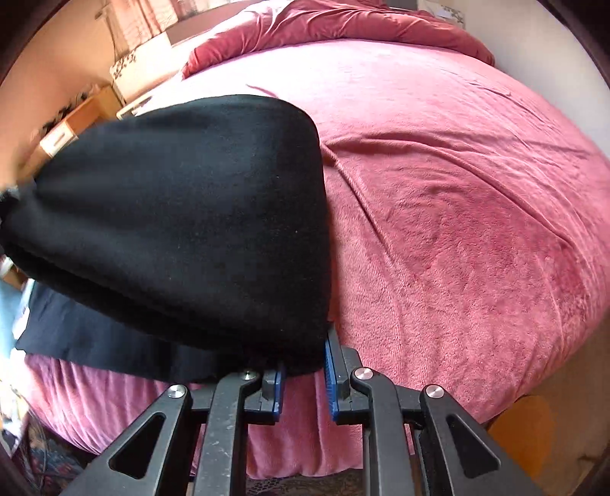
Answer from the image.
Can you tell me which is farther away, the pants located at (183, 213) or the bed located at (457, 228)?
the bed
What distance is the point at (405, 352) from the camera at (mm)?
110 mm
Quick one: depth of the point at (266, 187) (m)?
0.122 m
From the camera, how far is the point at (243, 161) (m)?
0.125 m
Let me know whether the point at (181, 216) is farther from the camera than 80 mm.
yes
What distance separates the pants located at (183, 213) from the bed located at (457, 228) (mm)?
173 mm
